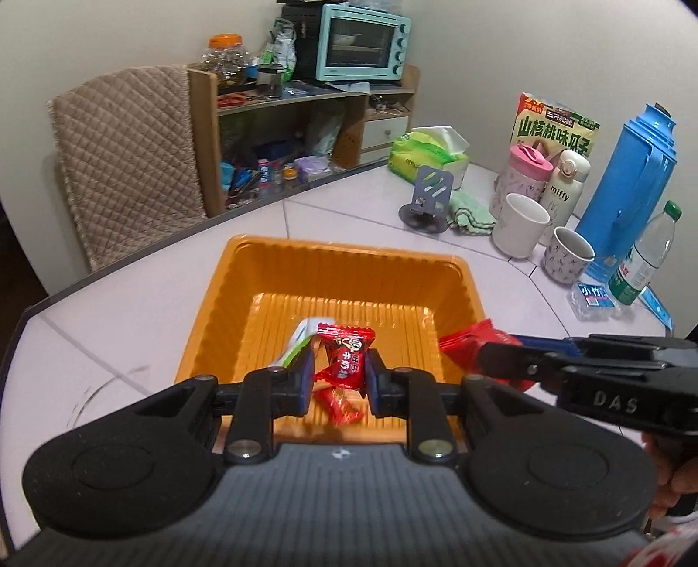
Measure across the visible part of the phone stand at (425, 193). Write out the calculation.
Physical size ≈ 10.8 cm
Edge pixels: (421, 232), (429, 166)
Size in the image = √((429 - 421)² + (232 - 166)²) = 66 px
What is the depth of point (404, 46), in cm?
107.4
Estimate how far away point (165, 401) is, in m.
0.079
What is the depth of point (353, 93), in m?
1.008
